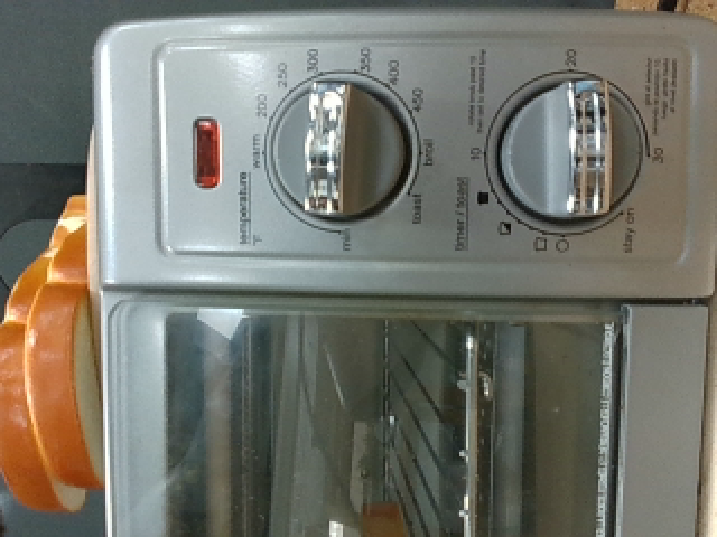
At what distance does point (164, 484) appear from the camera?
21.3 centimetres

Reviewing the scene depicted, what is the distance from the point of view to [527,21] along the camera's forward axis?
18.4 centimetres

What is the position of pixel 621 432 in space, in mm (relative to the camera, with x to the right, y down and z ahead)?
(73, 48, 200)

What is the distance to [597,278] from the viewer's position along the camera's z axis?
18.9 cm

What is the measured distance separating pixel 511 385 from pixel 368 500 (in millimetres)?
56

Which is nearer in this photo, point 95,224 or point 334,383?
point 334,383

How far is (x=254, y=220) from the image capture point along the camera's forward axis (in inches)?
7.62

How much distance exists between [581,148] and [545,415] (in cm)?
8.0

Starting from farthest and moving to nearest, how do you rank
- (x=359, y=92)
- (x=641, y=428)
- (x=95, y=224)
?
(x=95, y=224), (x=641, y=428), (x=359, y=92)

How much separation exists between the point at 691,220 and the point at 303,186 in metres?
0.11

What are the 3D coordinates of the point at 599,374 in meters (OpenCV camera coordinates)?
(0.066, 0.031, 0.198)

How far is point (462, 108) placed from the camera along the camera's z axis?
185 millimetres

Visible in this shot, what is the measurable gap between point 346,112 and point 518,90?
0.05 metres

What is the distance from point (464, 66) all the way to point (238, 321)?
97 mm

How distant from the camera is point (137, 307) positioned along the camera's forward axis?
20.7 cm

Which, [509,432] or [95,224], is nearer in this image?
[509,432]

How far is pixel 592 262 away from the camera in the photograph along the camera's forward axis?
189 mm

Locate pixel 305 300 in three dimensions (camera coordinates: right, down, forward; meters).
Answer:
(-0.019, 0.010, 0.197)

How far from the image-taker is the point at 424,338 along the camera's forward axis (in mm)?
199

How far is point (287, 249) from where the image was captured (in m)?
0.19

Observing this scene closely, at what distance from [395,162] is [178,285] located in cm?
7.3

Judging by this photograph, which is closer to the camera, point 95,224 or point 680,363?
point 680,363

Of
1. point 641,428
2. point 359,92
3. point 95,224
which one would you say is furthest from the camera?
point 95,224
